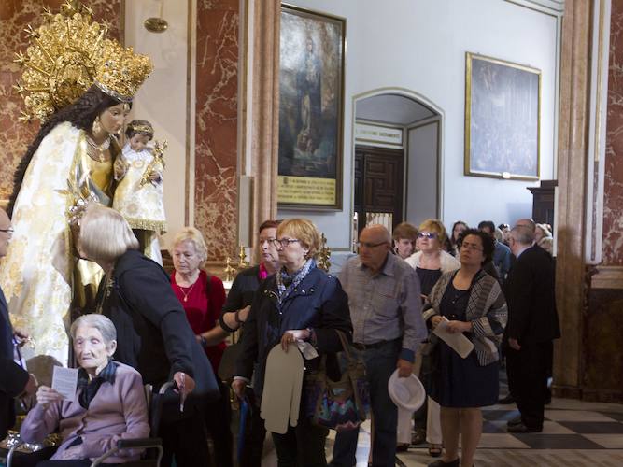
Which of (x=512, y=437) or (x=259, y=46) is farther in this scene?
(x=259, y=46)

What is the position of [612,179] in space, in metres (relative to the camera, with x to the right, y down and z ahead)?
(2.92, -0.52, 7.71)

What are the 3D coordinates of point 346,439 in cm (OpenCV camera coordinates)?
(18, 105, 399)

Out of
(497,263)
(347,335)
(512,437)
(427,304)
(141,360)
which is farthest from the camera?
(497,263)

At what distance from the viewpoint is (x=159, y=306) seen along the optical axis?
306cm

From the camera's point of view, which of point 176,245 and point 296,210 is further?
point 296,210

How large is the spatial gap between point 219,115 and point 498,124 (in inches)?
342

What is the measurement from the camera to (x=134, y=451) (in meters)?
2.91

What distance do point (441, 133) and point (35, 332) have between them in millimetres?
10658

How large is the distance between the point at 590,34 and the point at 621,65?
45 centimetres

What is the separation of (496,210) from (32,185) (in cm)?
1187

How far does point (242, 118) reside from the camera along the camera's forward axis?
7.57 metres

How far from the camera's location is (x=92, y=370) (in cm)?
291

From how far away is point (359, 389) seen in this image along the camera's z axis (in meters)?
3.81

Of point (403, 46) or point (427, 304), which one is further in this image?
point (403, 46)

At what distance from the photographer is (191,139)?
24.3ft

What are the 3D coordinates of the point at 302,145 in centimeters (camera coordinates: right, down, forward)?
(-14, -133, 1183)

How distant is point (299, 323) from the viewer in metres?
3.74

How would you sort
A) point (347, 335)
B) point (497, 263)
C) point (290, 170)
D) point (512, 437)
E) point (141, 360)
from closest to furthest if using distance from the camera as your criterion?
point (141, 360)
point (347, 335)
point (512, 437)
point (497, 263)
point (290, 170)

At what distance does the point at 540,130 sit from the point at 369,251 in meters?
12.3

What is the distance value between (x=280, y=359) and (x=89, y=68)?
243 cm

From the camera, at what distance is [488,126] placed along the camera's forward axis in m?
14.7

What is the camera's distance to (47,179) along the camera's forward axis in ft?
14.0
